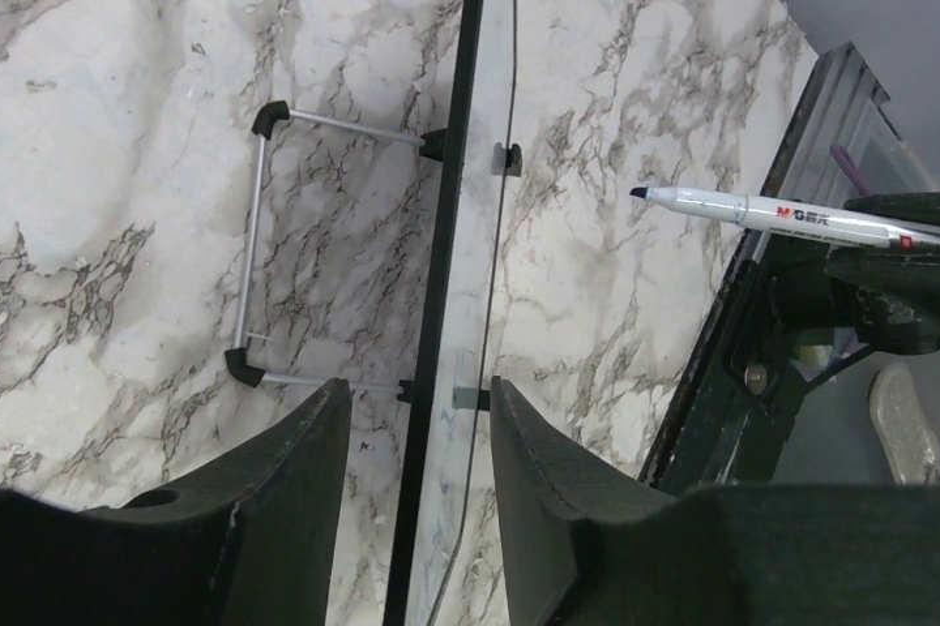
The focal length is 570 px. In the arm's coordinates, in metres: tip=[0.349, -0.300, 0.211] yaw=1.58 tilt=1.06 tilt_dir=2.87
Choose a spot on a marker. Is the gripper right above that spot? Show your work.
Marker: pixel (800, 221)
Going straight down, the gripper lands at: (419, 391)
Offset right in the image ≈ 0.107 m
Offset up in the image ≈ 0.050 m
Image right, in the arm's axes = (cos(yaw), sin(yaw)) = (cos(1.58), sin(1.58)) = (-0.009, 1.000)
Image up, in the arm's axes = (-sin(yaw), cos(yaw)) = (-1.000, -0.009)
Move = offset right × image right + offset up × image up = 0.107 × (-0.009, 1.000) + 0.050 × (-1.000, -0.009) = (-0.051, 0.107) m
Target = tip + move = (0.349, -0.300) + (-0.051, 0.107) = (0.298, -0.193) m
Distance to move = √((-0.051)² + 0.107²) = 0.119 m
Lined up (within 0.02 m)? 0.119 ≥ 0.02, so no
